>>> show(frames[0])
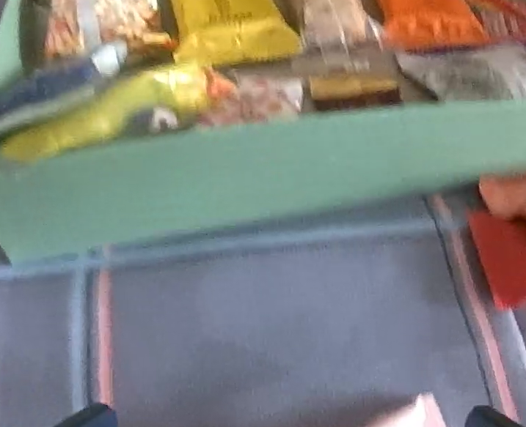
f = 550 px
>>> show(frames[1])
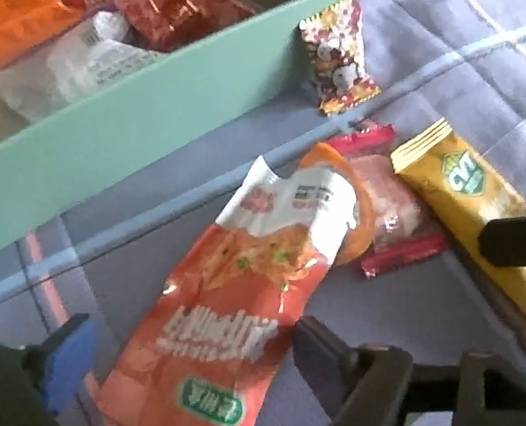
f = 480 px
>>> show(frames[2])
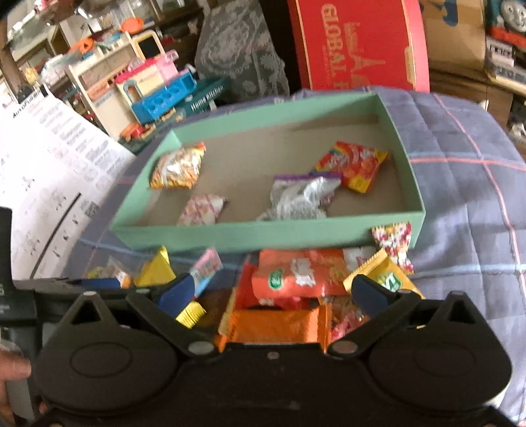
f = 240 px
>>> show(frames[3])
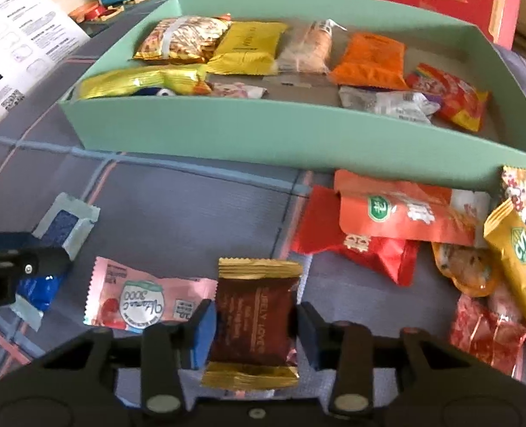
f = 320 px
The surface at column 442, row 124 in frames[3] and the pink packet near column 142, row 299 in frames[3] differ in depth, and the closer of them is the pink packet near column 142, row 299 in frames[3].
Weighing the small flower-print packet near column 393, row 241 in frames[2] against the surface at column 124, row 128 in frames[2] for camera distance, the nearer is the small flower-print packet near column 393, row 241 in frames[2].
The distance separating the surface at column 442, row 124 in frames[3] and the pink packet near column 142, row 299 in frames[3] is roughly 26.9 cm.
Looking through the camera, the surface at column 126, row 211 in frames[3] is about 21.4 cm away.
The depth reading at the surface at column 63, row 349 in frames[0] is 20.3 cm.
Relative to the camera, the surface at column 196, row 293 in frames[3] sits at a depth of 17.2 cm.
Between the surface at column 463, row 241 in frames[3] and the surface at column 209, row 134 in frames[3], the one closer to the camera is the surface at column 463, row 241 in frames[3].
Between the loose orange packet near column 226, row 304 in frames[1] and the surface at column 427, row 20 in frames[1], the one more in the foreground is the loose orange packet near column 226, row 304 in frames[1].
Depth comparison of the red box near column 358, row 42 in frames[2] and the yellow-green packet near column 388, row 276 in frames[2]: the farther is the red box.
